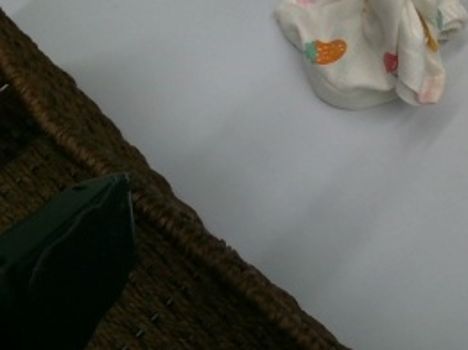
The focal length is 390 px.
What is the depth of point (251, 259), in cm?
23.2
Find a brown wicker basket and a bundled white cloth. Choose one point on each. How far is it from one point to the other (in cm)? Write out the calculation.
Brown wicker basket: pixel (205, 331), depth ≈ 22.1 cm
Bundled white cloth: pixel (366, 22), depth ≈ 24.2 cm
Difference in the image plane ≈ 20.7 cm
Depth difference = 24.2 - 22.1 = 2.1 cm
Straight-line distance = sqrt(difference in the image plane^2 + depth difference^2) = sqrt(20.7^2 + 2.1^2) = 20.8 cm
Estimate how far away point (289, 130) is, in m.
0.259
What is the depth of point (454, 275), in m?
0.228
